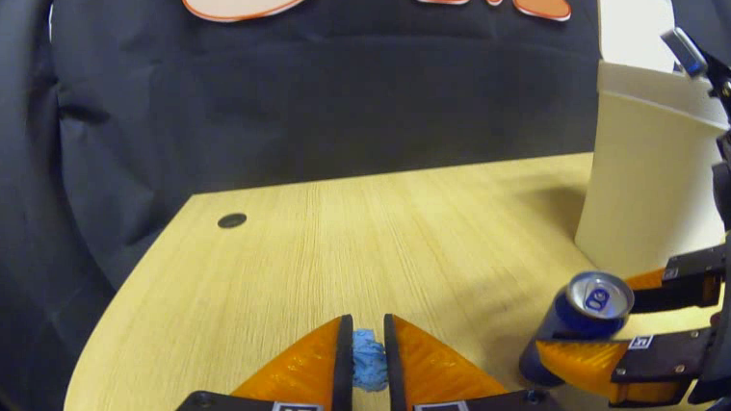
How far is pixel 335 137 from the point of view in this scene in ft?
1.815

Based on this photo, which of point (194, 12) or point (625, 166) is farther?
point (194, 12)

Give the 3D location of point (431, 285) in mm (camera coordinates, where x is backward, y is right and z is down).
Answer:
(-375, 84, 116)

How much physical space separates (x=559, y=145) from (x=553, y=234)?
1.125 feet

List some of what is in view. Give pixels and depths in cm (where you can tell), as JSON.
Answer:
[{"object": "tall white bin", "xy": [648, 172]}, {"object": "small blue crumpled paper ball", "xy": [370, 360], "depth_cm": 11.9}]

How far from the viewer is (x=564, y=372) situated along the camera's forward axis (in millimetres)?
129

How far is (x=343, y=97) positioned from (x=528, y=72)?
0.391m

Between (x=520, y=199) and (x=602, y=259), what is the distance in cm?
23.0

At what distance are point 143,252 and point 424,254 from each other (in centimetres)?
54.8

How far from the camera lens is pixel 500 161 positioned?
0.654 metres

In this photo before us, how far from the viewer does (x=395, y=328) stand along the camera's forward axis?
0.133m

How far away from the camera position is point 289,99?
49.2 centimetres

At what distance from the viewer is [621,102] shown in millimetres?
247

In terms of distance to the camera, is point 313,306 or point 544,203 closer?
point 313,306

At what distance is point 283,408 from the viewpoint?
0.068m

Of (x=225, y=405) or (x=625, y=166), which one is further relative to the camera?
(x=625, y=166)

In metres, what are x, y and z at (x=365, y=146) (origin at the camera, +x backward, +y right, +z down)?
(-0.576, 0.000, -0.127)

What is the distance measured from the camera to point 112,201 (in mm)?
466
